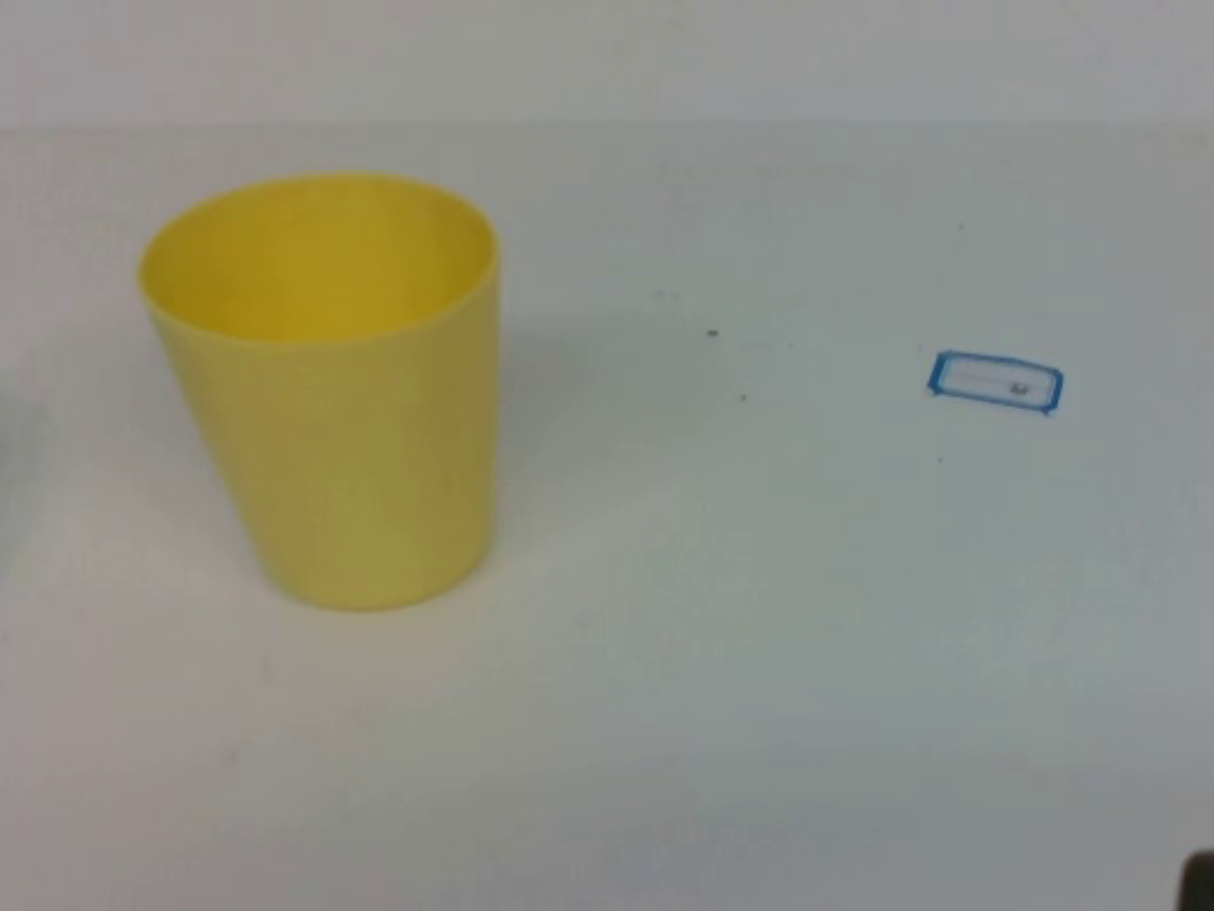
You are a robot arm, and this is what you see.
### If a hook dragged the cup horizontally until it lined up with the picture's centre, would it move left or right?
right

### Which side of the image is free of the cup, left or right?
right

